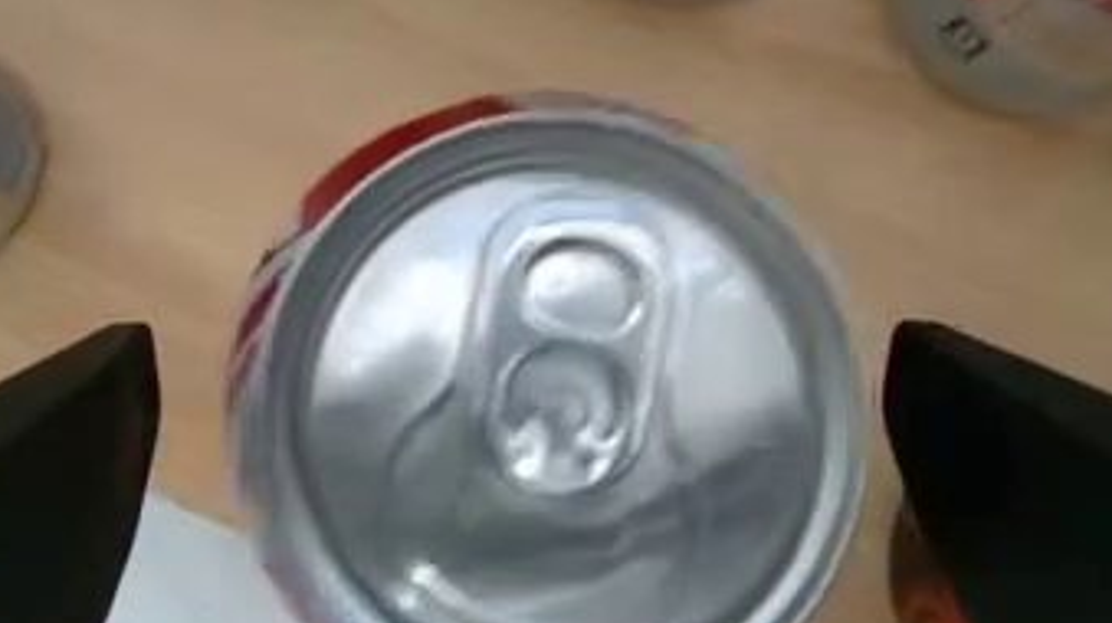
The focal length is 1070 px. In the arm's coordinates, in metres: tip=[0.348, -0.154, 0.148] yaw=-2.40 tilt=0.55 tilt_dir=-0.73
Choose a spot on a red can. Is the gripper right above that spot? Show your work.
Red can: at (549, 408)
Going straight down, the gripper lands at: (524, 389)
Error right in the picture ≈ 0.001 m
Error up in the picture ≈ -0.002 m
Picture right, in the arm's axes = (cos(yaw), sin(yaw)) = (cos(-2.40), sin(-2.40)) = (-0.737, -0.675)
Picture up, in the arm's axes = (-sin(yaw), cos(yaw)) = (0.675, -0.737)
Move = error right × picture right + error up × picture up = 0.001 × (-0.737, -0.675) + (-0.002) × (0.675, -0.737) = (-0.002, 0.001) m
New position = tip + move = (0.348, -0.154) + (-0.002, 0.001) = (0.346, -0.153) m
Length of the move = √((-0.002)² + 0.001²) = 0.002 m
Lined up (within 0.02 m)? 0.002 < 0.02, so yes
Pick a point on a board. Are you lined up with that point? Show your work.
Board: at (201, 47)
Going straight down, the gripper lands at: (524, 389)
Error right in the picture ≈ -0.064 m
Error up in the picture ≈ 0.072 m
Picture right, in the arm's axes = (cos(yaw), sin(yaw)) = (cos(-2.40), sin(-2.40)) = (-0.737, -0.675)
Picture up, in the arm's axes = (-sin(yaw), cos(yaw)) = (0.675, -0.737)
Move = error right × picture right + error up × picture up = -0.064 × (-0.737, -0.675) + 0.072 × (0.675, -0.737) = (0.096, -0.010) m
New position = tip + move = (0.348, -0.154) + (0.096, -0.010) = (0.444, -0.164) m
Length of the move = √(0.096² + (-0.010)²) = 0.097 m
Lined up (within 0.02 m)? 0.097 ≥ 0.02, so no
